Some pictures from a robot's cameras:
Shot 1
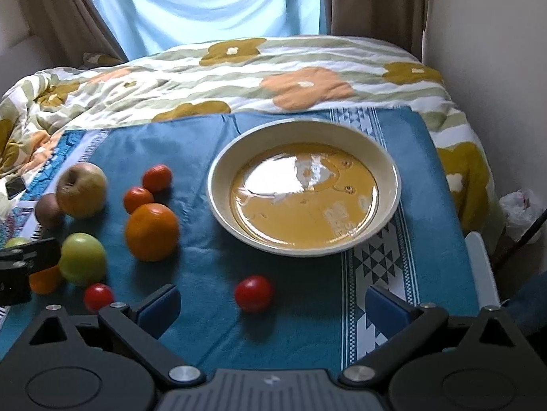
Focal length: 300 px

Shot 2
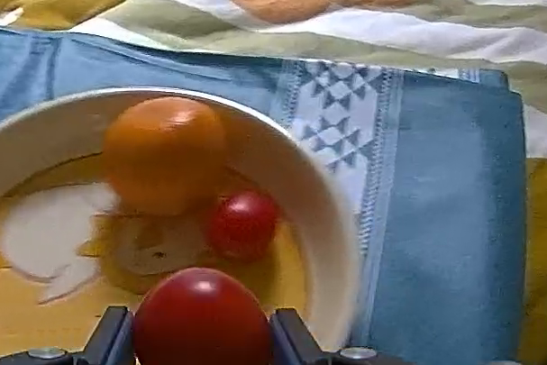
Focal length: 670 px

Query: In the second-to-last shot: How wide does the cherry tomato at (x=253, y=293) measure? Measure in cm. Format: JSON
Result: {"estimate_cm": 3.3}
